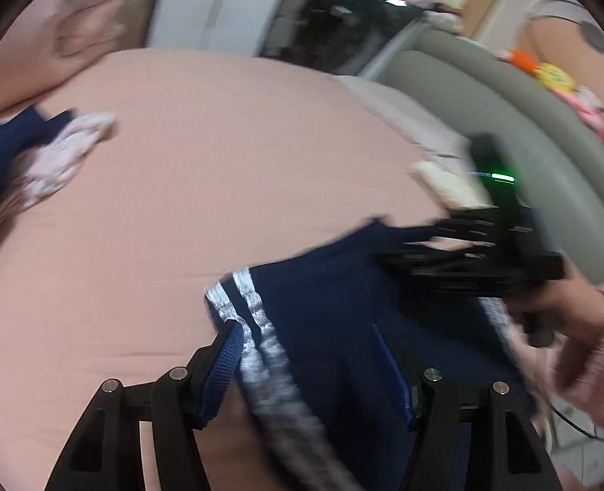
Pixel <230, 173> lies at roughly 32.7 cm from the camera.
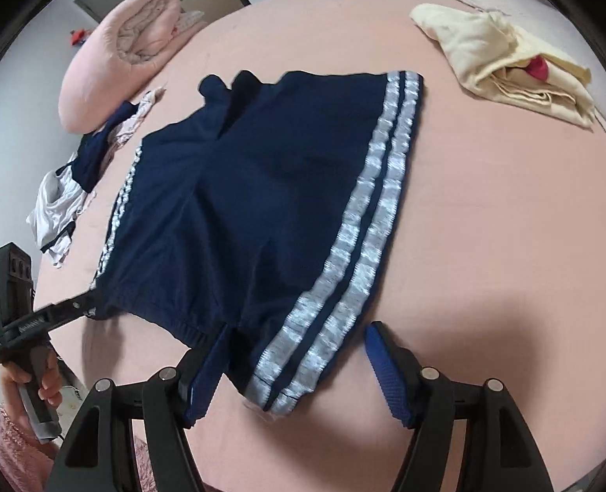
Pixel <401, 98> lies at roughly 15.8 cm from the camera.
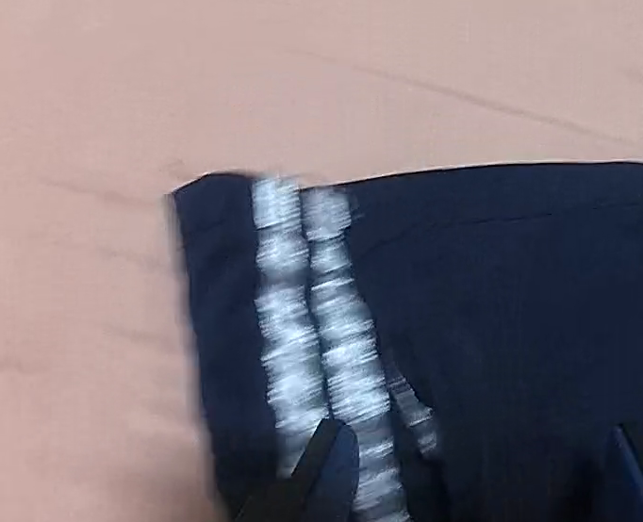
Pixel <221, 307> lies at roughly 14.6 cm from the camera.
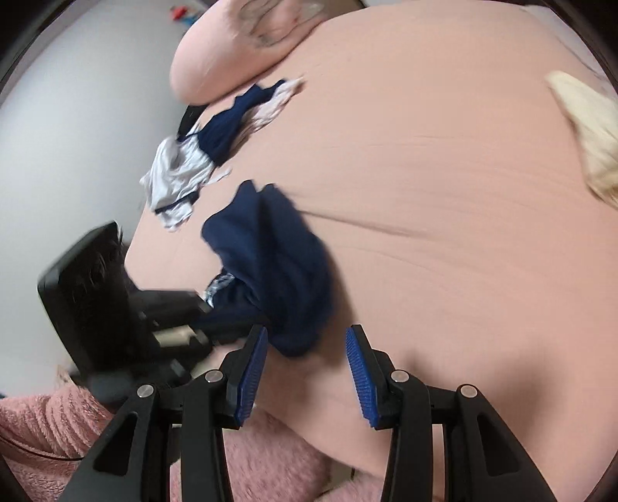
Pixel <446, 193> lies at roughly 20.2 cm from the camera.
